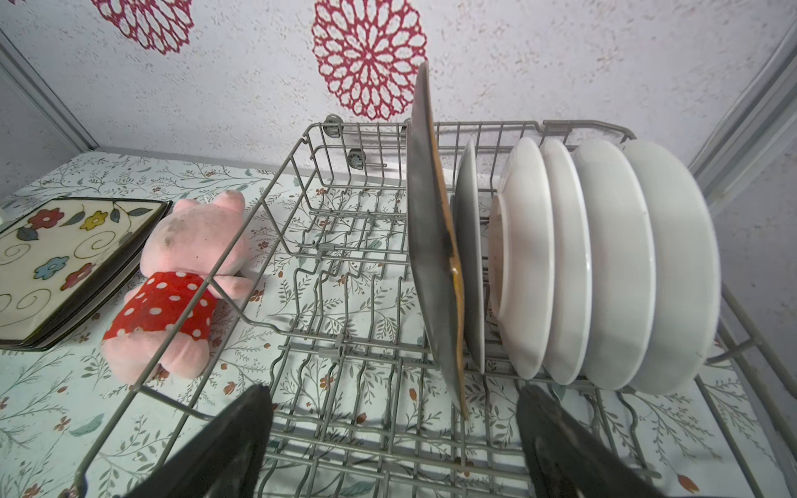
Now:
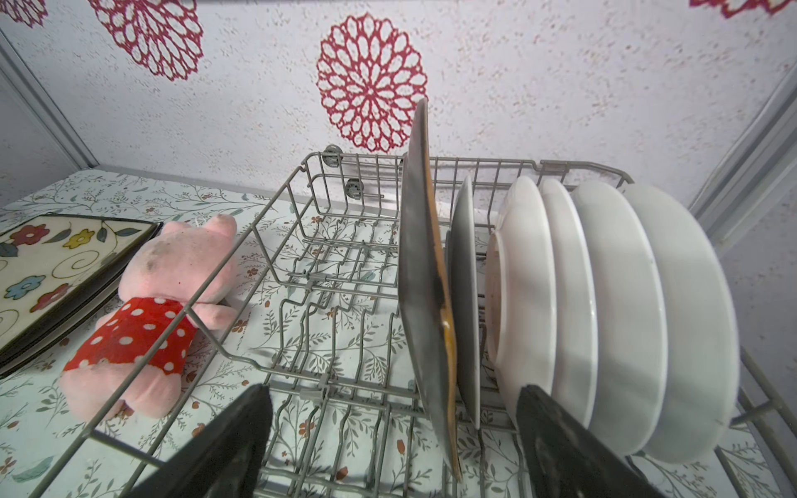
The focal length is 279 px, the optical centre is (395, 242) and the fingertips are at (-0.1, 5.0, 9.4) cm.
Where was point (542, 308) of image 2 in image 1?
[541, 265]
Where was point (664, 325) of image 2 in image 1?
[654, 277]
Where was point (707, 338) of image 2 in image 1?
[692, 288]
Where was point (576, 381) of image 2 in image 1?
[570, 333]
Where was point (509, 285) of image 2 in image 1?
[511, 245]
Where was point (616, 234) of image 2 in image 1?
[613, 192]
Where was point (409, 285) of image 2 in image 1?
[419, 247]
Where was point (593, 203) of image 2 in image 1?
[593, 162]
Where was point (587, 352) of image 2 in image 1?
[582, 305]
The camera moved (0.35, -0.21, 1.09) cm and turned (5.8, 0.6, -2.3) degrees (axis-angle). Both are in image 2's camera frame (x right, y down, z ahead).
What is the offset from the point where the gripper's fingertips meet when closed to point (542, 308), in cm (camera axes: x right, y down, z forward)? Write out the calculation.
Match in image 1: (541, 265)
Lens distortion: small, but non-square pixels can throw off triangulation
Depth ≈ 14.9 cm
Right of the camera ≈ 7.9 cm
Down from the camera ≈ 3.3 cm
From the fingertips = (right, down, depth) - fingertips = (7.9, 3.3, 14.9) - (-0.1, 5.0, 9.4) = (8.0, -1.7, 5.5) cm
Is that point where the fingertips would close? no
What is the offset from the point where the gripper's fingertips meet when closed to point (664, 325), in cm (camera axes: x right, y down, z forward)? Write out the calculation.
Match in image 1: (654, 277)
Lens distortion: small
Without the rotation = (654, 277) rotated by (-5.8, -0.6, 2.3) degrees = (651, 316)
Shift in x = 651 - 664 = -13 px
Pixels from centre = 651 - 395 = 256 px
Depth = (focal length · move right - pixels from centre · move ahead) / shift = (279 · 0.35 - 256 · 1.09) / (-13) = (97.65 - 279.04) / (-13) = -181.39 / (-13) = 14.0 cm
Right of the camera ≈ 13.5 cm
Down from the camera ≈ 3.9 cm
From the fingertips = (right, down, depth) - fingertips = (13.5, 3.9, 14.0) - (-0.1, 5.0, 9.4) = (13.6, -1.1, 4.6) cm
Is that point where the fingertips would close? no
